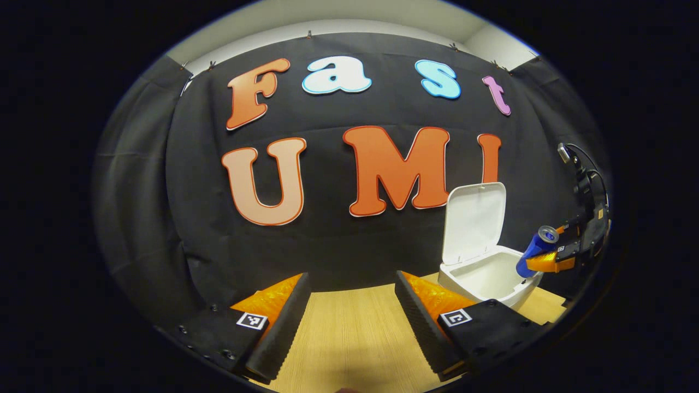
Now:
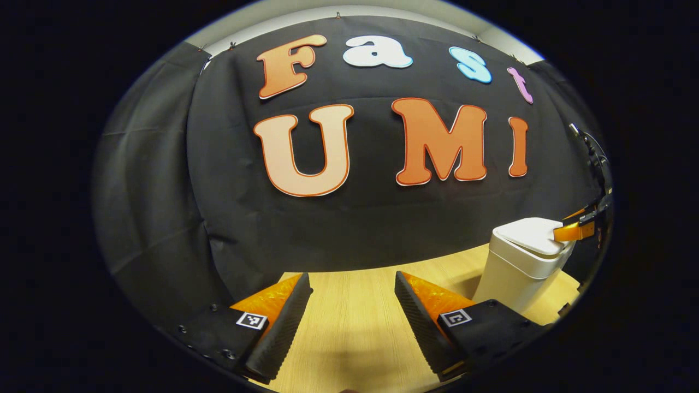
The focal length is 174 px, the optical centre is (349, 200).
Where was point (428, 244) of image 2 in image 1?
hidden
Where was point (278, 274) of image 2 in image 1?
hidden
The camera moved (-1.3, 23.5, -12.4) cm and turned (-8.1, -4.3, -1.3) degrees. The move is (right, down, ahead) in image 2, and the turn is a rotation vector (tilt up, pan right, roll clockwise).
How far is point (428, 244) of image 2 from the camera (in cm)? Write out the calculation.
Match in image 1: hidden, so can't triangulate
Depth: about 57.7 cm
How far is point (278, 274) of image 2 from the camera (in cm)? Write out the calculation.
Match in image 1: hidden, so can't triangulate
Depth: about 59.9 cm
